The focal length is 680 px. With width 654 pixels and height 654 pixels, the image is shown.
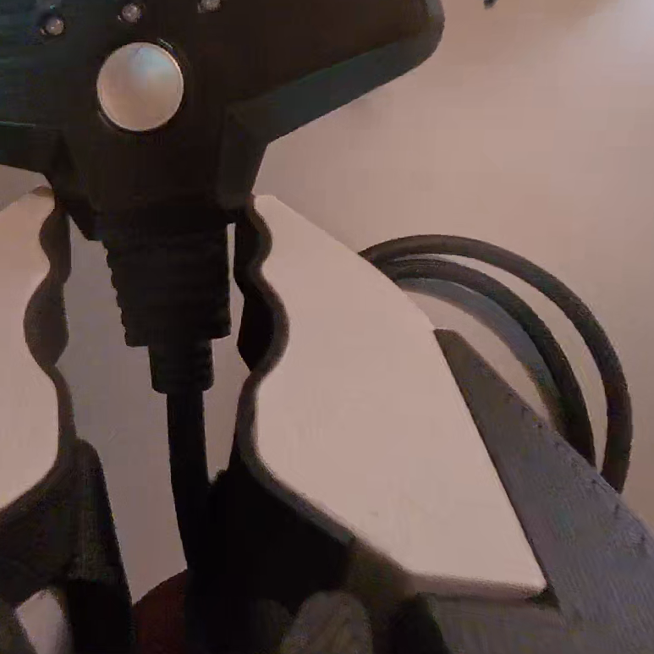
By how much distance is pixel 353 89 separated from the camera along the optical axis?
0.116 meters

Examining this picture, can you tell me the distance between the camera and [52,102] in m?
0.104

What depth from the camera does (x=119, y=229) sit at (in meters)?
0.115

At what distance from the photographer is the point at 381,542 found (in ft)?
0.237

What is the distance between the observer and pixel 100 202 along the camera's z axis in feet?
0.359

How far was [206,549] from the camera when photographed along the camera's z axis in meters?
0.128
